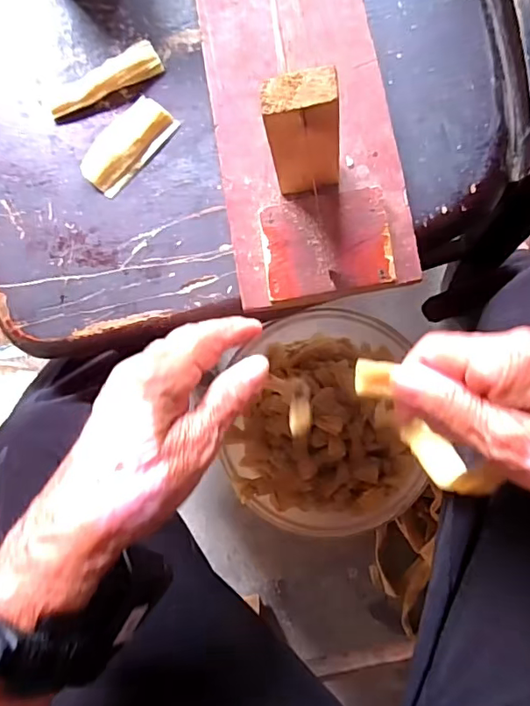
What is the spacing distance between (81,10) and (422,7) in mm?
259

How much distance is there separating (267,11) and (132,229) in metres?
0.180

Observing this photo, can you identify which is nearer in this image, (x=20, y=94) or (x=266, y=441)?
(x=20, y=94)

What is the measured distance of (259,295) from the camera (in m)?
0.353

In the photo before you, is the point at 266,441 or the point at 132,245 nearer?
the point at 132,245

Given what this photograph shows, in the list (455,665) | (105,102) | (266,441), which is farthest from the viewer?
(266,441)

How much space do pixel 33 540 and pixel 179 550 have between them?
167 millimetres

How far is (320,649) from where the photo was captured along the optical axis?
70.5cm

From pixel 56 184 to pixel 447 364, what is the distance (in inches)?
12.67

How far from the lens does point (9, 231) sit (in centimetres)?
40.4

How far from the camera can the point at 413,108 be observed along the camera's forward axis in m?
0.372

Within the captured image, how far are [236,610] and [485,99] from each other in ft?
1.264

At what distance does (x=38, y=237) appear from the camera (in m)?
0.400

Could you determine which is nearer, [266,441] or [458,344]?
[458,344]

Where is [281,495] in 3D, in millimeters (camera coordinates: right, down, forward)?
(19, 160, 589)

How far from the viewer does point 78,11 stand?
1.403 feet

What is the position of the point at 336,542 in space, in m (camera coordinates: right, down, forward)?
(0.099, 0.260, 0.713)

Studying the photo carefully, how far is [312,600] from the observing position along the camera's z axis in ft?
2.345

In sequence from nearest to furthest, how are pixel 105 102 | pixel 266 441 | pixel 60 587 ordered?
pixel 60 587 → pixel 105 102 → pixel 266 441

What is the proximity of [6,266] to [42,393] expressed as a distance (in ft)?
0.319

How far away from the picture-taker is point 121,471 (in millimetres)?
228

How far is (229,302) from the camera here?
0.371 m

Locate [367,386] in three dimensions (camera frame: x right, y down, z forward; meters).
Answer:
(0.049, 0.016, 0.252)
